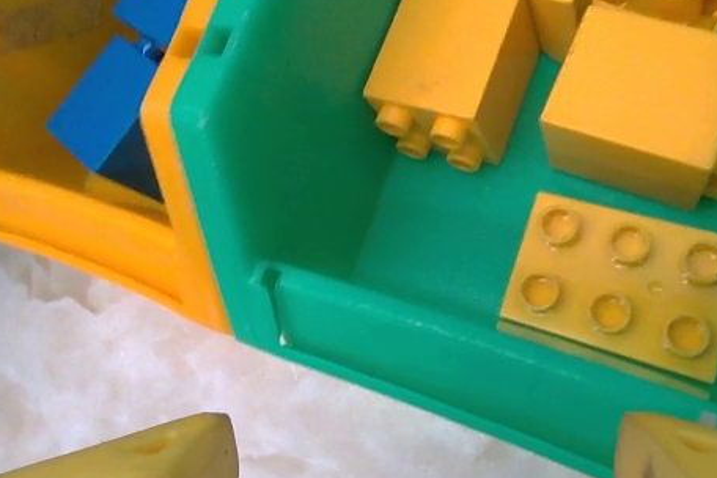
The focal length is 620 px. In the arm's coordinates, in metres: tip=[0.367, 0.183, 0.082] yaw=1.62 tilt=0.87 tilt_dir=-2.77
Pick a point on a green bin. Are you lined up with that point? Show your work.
Green bin: pixel (439, 362)
Going straight down, the gripper lands at: (491, 443)
Gap right in the image ≈ -0.008 m
Gap up in the image ≈ 0.016 m
Image right, in the arm's axes = (cos(yaw), sin(yaw)) = (cos(1.62), sin(1.62)) = (-0.049, 0.999)
Image up, in the arm's axes = (-sin(yaw), cos(yaw)) = (-0.999, -0.049)
Move = gap right × image right + gap up × image up = -0.008 × (-0.049, 0.999) + 0.016 × (-0.999, -0.049) = (-0.016, -0.009) m
New position = tip + move = (0.367, 0.183) + (-0.016, -0.009) = (0.351, 0.174) m
Distance to move = √((-0.016)² + (-0.009)²) = 0.018 m
Lined up (within 0.02 m)? 0.018 < 0.02, so yes
